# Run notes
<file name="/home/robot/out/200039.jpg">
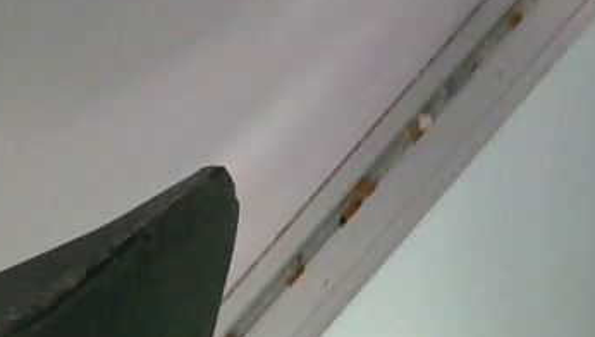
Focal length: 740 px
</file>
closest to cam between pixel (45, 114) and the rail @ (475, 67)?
pixel (45, 114)
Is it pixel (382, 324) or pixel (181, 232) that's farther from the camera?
pixel (382, 324)
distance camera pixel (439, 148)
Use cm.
32.1
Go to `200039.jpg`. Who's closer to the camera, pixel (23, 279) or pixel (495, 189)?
pixel (23, 279)
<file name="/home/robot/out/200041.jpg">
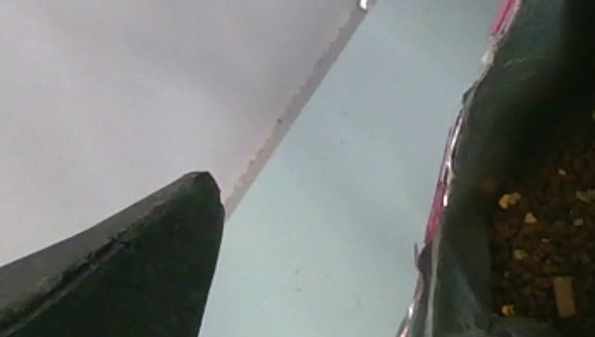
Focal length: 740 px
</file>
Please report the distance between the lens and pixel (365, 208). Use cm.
63.4
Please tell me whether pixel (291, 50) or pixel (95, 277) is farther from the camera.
pixel (291, 50)
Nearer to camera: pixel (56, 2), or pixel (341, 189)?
pixel (56, 2)
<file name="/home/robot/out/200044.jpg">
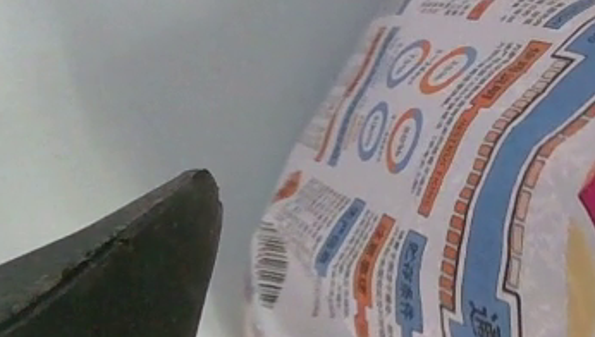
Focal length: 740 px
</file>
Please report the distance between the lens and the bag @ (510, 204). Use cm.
19.5
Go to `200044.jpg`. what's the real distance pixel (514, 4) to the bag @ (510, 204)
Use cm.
9.8
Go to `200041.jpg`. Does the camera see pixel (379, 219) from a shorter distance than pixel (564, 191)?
nope
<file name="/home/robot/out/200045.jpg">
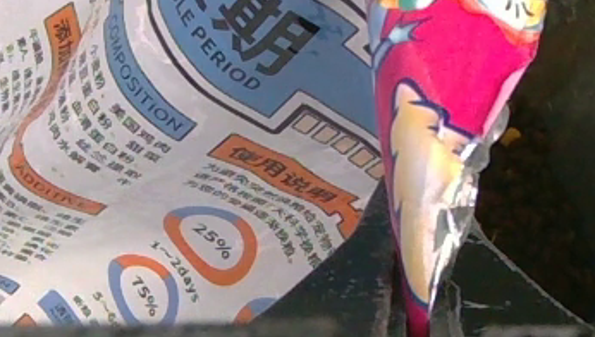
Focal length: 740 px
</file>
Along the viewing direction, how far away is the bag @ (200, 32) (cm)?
14.6
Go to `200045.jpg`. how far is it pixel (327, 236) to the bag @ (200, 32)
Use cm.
5.4
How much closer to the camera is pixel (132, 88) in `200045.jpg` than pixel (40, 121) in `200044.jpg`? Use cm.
28.3
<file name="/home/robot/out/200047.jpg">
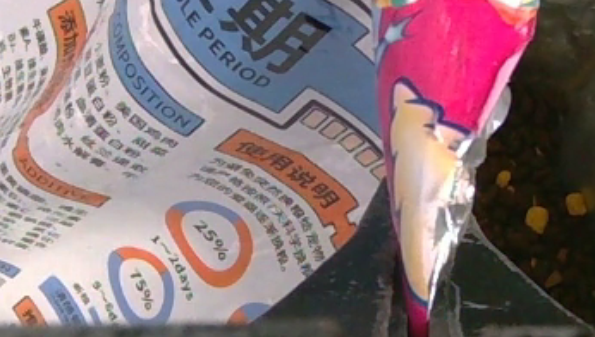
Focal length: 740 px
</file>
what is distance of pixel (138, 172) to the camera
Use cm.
18.2
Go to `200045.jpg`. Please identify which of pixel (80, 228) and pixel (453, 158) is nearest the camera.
pixel (453, 158)
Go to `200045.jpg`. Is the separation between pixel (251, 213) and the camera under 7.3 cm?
nope
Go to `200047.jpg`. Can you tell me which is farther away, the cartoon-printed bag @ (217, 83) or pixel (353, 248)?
cartoon-printed bag @ (217, 83)
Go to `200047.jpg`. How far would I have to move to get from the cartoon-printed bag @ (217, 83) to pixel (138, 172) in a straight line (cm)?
3.9
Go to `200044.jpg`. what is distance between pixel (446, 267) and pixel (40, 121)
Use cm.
29.9
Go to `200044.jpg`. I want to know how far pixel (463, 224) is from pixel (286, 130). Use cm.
25.3
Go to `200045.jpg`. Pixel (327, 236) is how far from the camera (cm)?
17.0
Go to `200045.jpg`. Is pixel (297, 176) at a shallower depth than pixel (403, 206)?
nope
